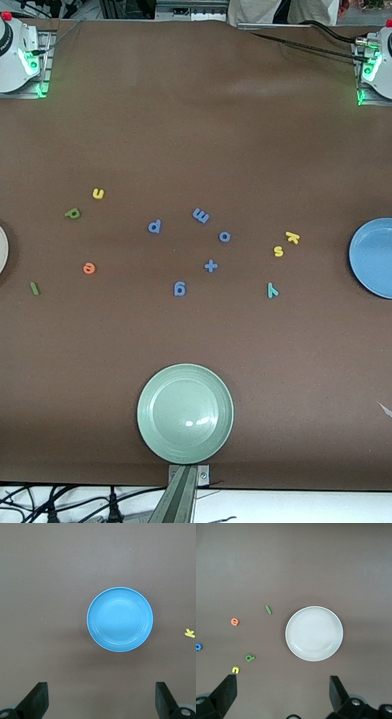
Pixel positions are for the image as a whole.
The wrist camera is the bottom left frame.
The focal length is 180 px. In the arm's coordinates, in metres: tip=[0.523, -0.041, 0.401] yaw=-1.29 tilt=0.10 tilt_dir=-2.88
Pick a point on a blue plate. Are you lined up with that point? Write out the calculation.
Blue plate: at (120, 619)
Where the gripper would land: (110, 612)
Gap right in the image: about 0.028 m
Gap up in the image: about -0.021 m
Image right, in the arm's axes = (cos(yaw), sin(yaw)) = (cos(-1.29), sin(-1.29)) = (0.277, -0.961)
Image up, in the arm's axes = (-sin(yaw), cos(yaw)) = (0.961, 0.277)
Move = gap right * image right + gap up * image up = 0.028 * (0.277, -0.961) + (-0.021) * (0.961, 0.277) = (-0.012, -0.033) m
New position = tip + move = (0.523, -0.041) + (-0.012, -0.033) = (0.511, -0.074) m
Distance to move = sqrt((-0.012)^2 + (-0.033)^2) = 0.035 m
Lined up (within 0.02 m)? 0.035 >= 0.02, so no
